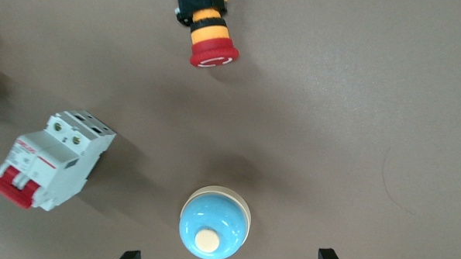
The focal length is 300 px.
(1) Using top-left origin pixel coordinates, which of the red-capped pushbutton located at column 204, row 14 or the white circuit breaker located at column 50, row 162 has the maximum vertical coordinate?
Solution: the white circuit breaker
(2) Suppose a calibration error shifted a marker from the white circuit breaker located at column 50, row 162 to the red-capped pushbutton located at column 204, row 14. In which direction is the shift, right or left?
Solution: right
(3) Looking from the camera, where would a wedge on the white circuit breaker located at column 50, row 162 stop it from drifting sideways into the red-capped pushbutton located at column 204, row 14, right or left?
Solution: right
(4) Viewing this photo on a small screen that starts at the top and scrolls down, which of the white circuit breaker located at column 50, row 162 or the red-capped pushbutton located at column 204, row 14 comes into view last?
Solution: the white circuit breaker
